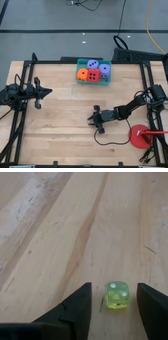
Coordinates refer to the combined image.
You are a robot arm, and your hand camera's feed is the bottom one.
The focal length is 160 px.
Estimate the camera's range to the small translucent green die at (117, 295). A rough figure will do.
About 10 cm from the camera.
